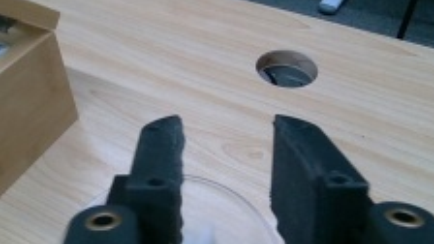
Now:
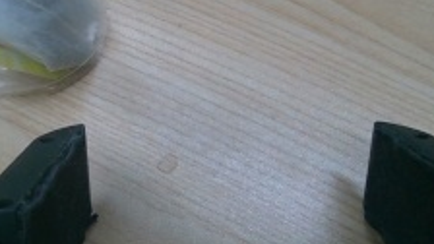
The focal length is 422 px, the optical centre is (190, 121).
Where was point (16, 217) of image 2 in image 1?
on the gripper
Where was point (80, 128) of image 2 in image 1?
on the gripper
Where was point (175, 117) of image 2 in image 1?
out of view
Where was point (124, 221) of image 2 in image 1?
out of view
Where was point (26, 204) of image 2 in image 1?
on the gripper
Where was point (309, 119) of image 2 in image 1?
out of view
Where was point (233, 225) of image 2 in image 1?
out of view
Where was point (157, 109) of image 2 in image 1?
out of view
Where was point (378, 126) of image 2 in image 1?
on the gripper
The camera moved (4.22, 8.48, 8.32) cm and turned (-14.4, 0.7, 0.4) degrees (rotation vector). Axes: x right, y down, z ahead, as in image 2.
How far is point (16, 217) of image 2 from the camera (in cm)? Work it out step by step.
Match in image 1: it moves with the camera, so can't triangulate
Estimated depth: about 6.1 cm
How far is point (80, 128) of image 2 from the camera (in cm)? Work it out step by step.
Match in image 1: it moves with the camera, so can't triangulate
Estimated depth: about 9.0 cm
